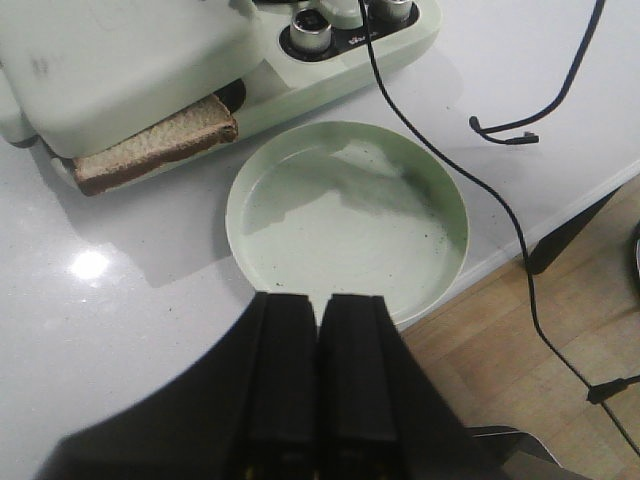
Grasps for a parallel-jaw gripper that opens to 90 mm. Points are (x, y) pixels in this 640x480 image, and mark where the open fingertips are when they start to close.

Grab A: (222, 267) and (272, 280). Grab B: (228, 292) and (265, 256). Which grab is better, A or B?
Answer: B

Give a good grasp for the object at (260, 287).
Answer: [[426, 221], [486, 233]]

